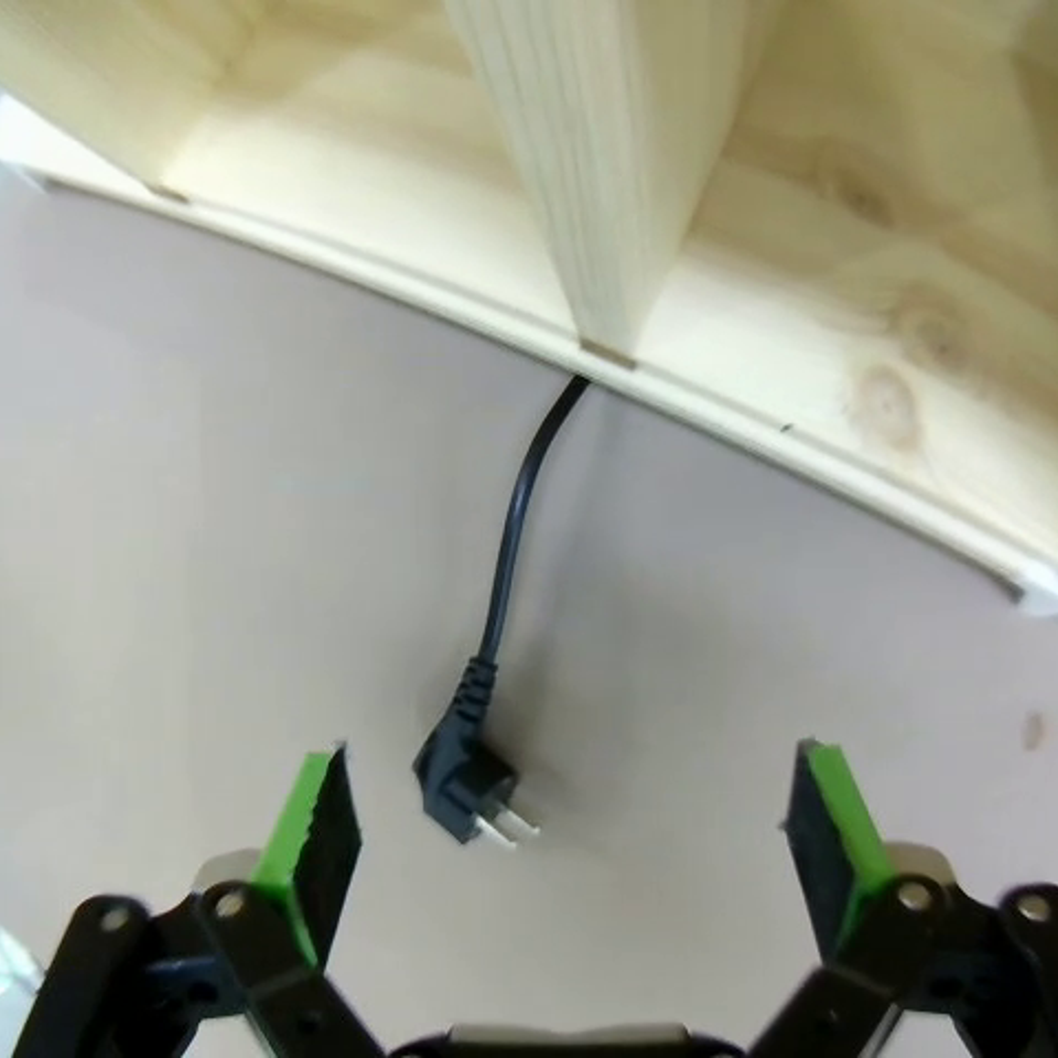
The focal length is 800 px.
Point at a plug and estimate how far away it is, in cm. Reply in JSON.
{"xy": [466, 781], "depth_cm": 28.7}
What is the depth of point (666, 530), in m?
0.305
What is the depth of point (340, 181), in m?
0.257
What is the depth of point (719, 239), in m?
0.238
